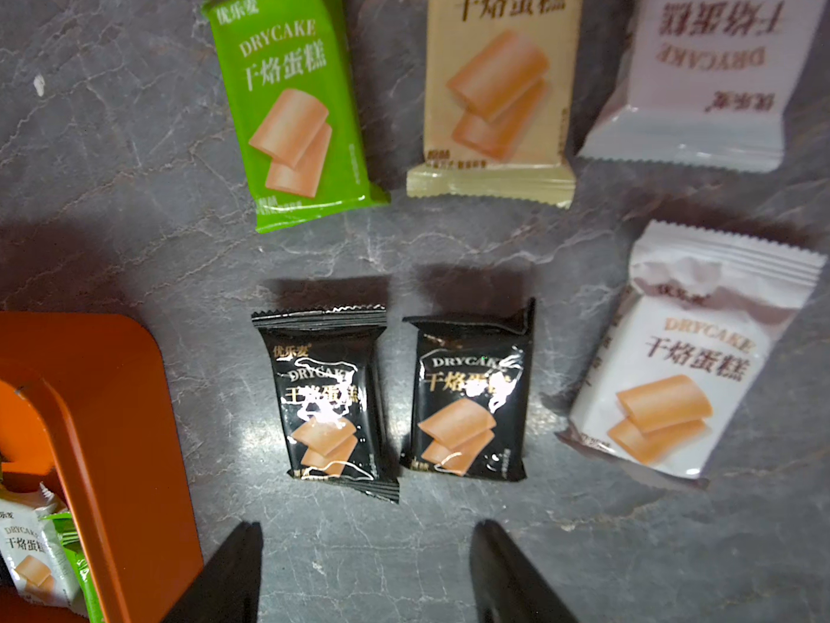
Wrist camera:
Would the green packet at (275,26) have to shift left in the image to move horizontally toward the white packet at (716,292)? -> No.
If a vertical crop line were drawn between the white packet at (716,292) and the green packet at (275,26), which side, left or right, should you keep to retain the green packet at (275,26)? -> Left.
In a Cartesian frame with y pointing up over the image, would subtracting the y of the green packet at (275,26) from the y of the white packet at (716,292) give a positive or negative number? -> Negative.
If a banner gradually covered the image from the top down, which of the green packet at (275,26) or the white packet at (716,292) would be hidden first? -> The green packet.
